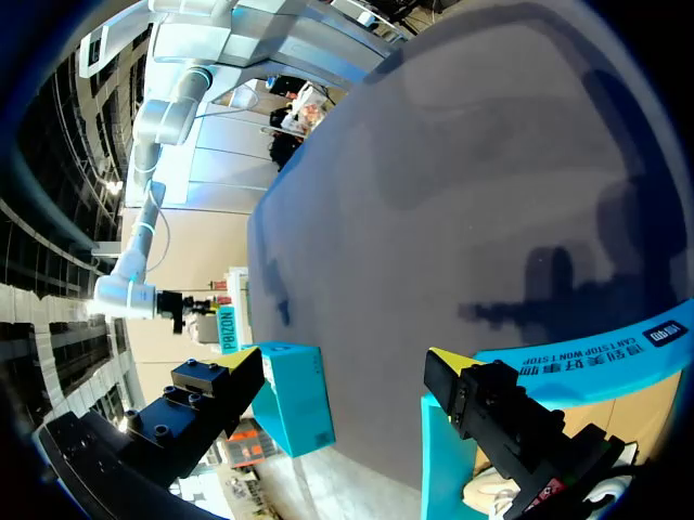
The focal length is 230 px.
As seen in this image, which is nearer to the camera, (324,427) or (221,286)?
(324,427)

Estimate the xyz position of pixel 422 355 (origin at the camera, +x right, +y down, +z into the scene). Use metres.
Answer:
(0.124, 0.145, 0.333)

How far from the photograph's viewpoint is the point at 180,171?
1.536 m

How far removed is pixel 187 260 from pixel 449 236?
231.2 centimetres

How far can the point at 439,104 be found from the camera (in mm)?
295

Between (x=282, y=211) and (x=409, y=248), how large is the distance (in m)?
0.557

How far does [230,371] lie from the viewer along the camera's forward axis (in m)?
0.075

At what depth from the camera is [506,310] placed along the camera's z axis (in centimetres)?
23.3

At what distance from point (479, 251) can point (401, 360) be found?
0.727 feet

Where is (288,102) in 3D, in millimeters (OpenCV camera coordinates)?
(-746, -2174, 2426)

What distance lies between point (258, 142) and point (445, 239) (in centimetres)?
296.1

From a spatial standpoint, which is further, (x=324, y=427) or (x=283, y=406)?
(x=324, y=427)

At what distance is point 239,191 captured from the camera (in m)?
2.246

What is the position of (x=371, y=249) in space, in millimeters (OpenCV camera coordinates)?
(50, -30, 431)

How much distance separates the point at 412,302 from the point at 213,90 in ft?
2.976

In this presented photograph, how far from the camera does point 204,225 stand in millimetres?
1977

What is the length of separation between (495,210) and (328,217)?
388 mm

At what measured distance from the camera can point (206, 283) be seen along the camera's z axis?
1996 mm

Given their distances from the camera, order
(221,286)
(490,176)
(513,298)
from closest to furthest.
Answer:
(513,298), (490,176), (221,286)

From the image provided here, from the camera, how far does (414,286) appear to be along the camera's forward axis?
1.157ft

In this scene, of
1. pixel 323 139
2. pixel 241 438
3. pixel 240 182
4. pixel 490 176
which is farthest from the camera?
pixel 241 438

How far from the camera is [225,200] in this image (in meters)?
2.134

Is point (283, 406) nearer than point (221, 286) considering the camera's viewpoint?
Yes
